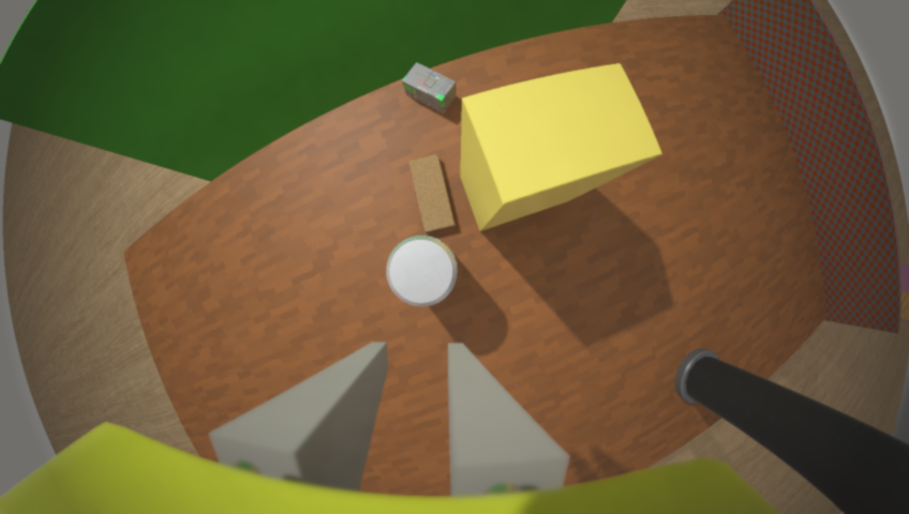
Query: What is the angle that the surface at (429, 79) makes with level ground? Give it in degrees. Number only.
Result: 0
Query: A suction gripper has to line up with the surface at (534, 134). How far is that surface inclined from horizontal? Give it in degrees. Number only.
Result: 0
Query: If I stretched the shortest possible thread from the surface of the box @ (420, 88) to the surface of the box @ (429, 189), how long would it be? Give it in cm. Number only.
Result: 6.3
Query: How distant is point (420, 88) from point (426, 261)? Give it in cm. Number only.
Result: 23.3
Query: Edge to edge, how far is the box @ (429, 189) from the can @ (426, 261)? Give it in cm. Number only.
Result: 1.1
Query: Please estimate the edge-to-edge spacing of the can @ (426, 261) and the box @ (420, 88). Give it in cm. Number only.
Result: 17.4
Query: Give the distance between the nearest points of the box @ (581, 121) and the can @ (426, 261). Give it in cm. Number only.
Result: 4.4
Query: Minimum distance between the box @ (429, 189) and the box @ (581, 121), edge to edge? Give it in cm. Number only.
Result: 2.2
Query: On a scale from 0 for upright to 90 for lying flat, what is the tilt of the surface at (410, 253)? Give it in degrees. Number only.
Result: 90
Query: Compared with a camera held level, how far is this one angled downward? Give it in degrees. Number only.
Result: 89
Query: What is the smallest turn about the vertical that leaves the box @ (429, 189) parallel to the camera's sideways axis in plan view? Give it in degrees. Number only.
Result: 77
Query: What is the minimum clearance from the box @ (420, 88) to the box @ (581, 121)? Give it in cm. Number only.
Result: 9.2
